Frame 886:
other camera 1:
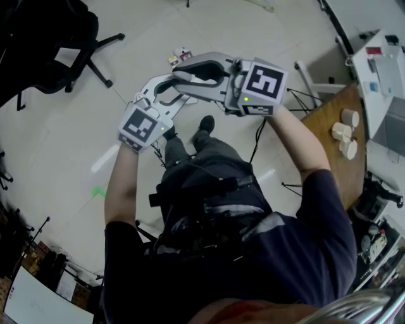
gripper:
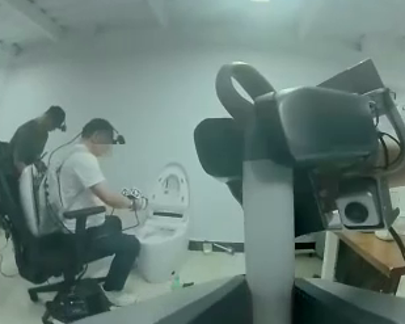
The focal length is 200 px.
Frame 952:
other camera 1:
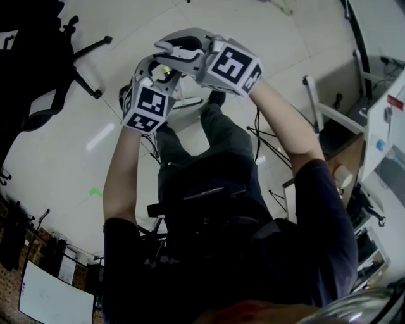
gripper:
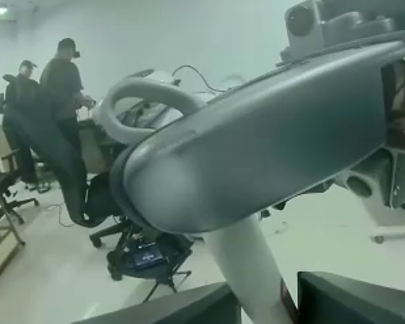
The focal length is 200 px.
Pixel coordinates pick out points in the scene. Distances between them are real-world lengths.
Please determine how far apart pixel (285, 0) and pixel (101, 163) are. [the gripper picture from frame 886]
2.87 m
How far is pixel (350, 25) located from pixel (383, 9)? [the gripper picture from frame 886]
0.49 m
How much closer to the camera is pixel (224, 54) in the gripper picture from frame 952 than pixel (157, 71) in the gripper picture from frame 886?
0.60 m
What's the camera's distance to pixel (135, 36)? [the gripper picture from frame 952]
2.10 m
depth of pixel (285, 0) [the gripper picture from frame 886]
1.79 m
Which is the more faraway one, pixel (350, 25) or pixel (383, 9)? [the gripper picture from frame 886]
pixel (350, 25)
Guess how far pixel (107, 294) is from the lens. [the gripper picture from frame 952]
0.95 m
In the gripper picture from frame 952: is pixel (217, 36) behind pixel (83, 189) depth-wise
yes
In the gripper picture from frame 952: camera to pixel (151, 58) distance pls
2.11 m
